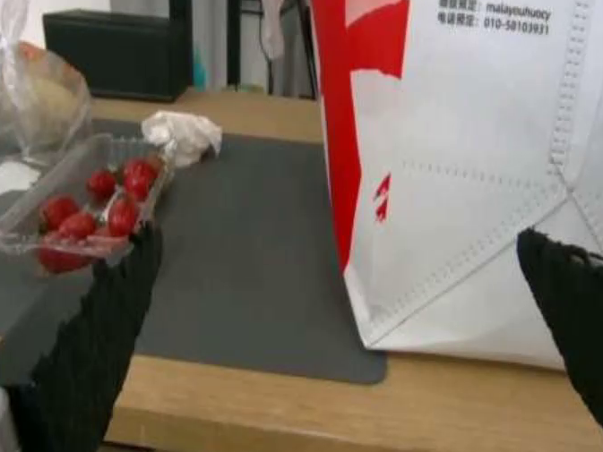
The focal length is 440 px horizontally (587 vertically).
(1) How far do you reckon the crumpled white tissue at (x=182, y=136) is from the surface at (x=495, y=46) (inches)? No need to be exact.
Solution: 15 in.
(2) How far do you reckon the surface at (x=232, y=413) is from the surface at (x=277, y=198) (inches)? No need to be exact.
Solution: 10 in.
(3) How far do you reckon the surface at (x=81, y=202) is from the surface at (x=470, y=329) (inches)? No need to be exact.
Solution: 14 in.
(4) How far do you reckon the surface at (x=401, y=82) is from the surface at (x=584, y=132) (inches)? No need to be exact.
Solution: 4 in.
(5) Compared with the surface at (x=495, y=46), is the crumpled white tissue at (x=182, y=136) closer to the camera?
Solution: No.
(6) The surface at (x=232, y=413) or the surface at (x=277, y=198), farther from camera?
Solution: The surface at (x=277, y=198).
